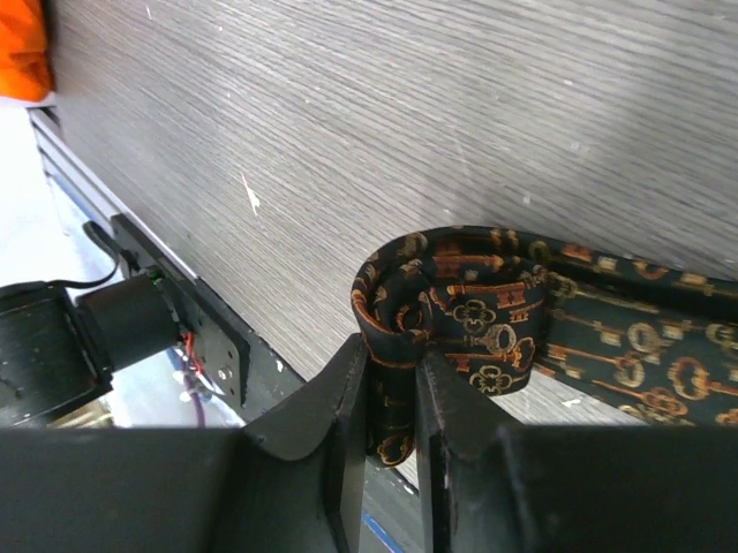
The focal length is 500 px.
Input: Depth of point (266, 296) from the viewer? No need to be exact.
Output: 302mm
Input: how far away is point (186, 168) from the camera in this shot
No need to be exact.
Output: 321mm
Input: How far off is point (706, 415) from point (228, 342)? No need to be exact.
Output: 289mm
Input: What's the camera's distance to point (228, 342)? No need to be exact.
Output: 346mm
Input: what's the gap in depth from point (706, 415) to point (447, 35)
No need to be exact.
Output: 30mm
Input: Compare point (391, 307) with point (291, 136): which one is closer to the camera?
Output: Point (391, 307)
